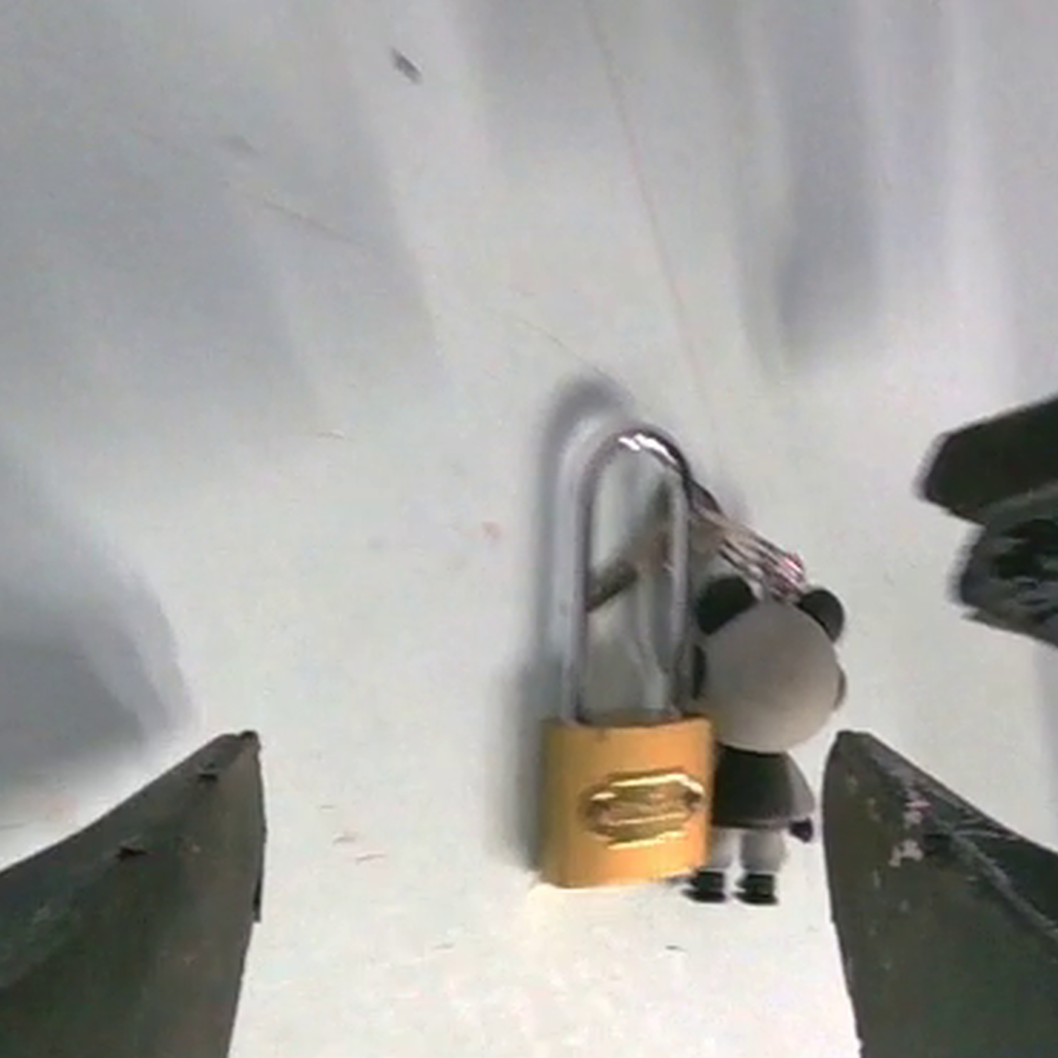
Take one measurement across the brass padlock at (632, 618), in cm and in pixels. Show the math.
True size ≈ 7.4 cm
Edge pixels: (625, 880), (638, 427)
Size in the image = √((638 - 625)² + (880 - 427)²) = 453 px
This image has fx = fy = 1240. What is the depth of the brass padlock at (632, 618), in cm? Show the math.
Distance = focal length × true size / size in the image = 1240 × 7.4 / 453 = 20.3 cm
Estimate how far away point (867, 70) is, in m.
0.245
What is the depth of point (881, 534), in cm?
25.9
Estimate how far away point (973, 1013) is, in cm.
9.7
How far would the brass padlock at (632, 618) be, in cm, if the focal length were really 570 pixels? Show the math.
Distance = focal length × true size / size in the image = 570 × 7.4 / 453 = 9.3 cm
